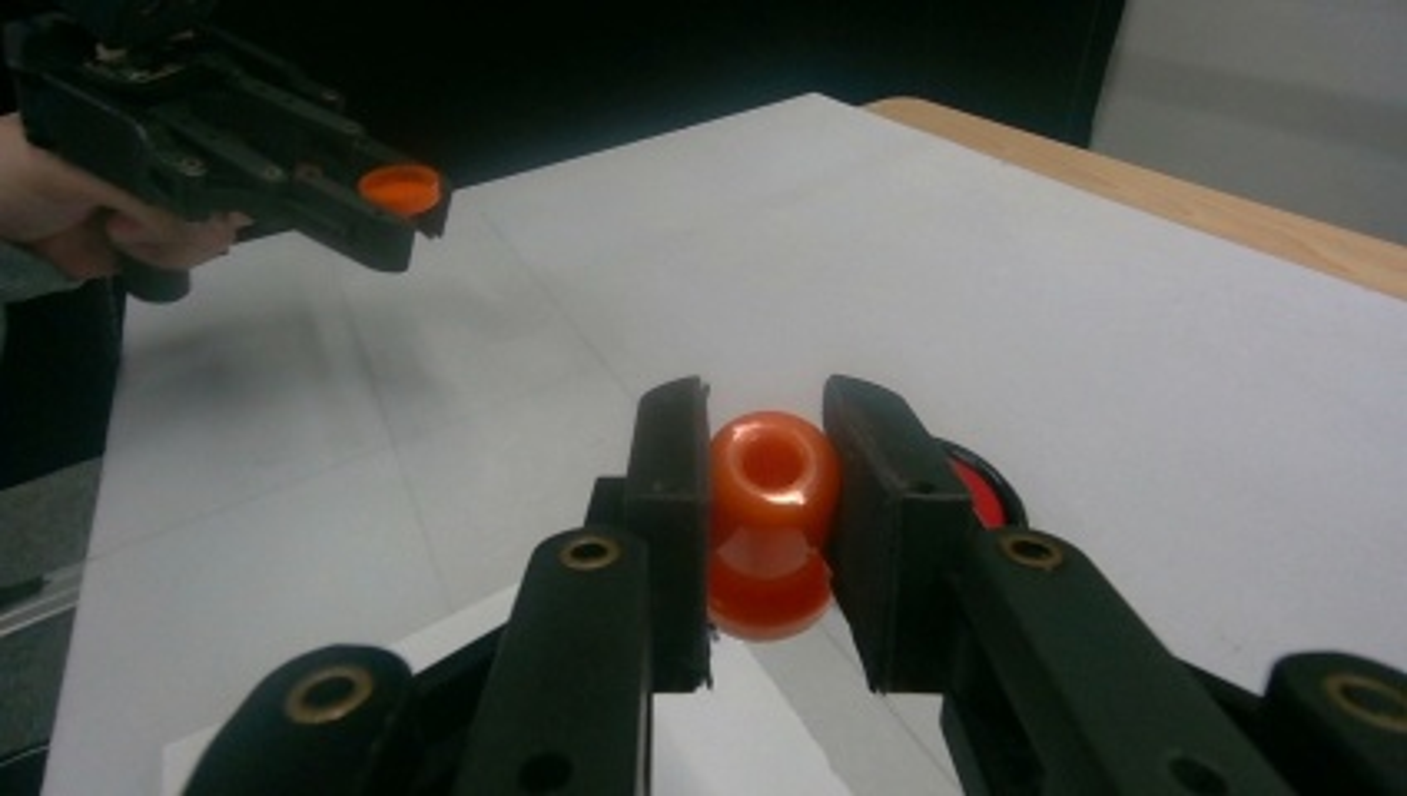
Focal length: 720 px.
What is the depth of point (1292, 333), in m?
0.293
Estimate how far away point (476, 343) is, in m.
0.339
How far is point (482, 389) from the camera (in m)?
0.309
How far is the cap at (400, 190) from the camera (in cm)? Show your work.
Real size: about 2.8 cm
Endpoints: (360, 190), (443, 190)
Size in pixels = 443 - 360 = 83 px
Distance = focal length * real size / size in pixels = 720 * 2.8 / 83 = 24.3 cm
